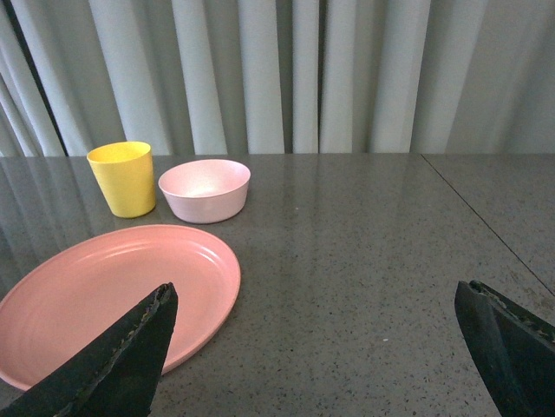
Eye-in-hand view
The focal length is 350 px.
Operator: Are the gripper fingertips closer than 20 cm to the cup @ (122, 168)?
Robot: No.
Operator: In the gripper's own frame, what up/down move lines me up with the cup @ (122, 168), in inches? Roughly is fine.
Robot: 4 in down.
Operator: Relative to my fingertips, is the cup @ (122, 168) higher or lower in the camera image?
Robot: Higher.
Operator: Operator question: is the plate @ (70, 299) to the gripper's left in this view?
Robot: Yes.
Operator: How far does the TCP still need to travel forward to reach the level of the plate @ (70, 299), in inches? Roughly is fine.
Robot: 6 in.
